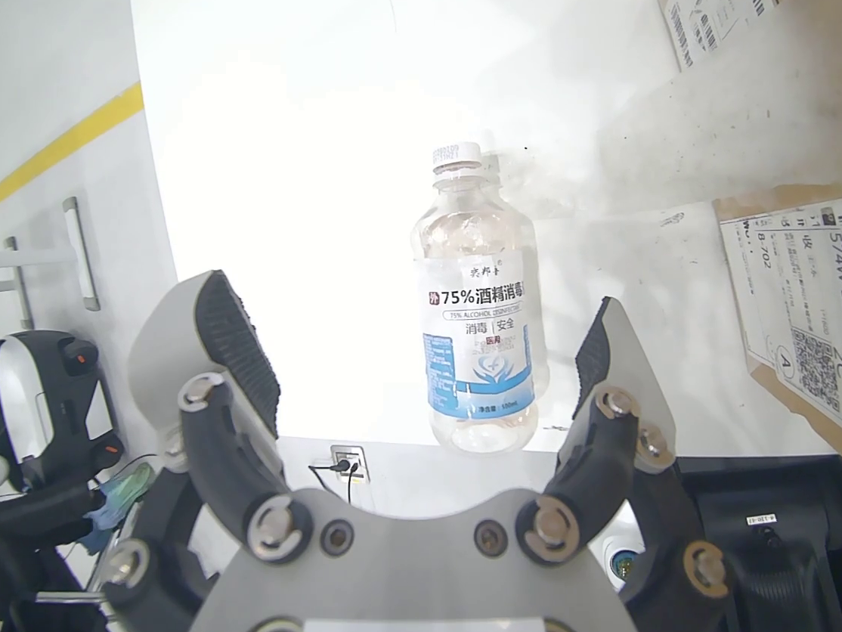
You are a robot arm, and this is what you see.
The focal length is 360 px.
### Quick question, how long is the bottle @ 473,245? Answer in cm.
17.4 cm

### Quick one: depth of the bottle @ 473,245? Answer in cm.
19.1 cm

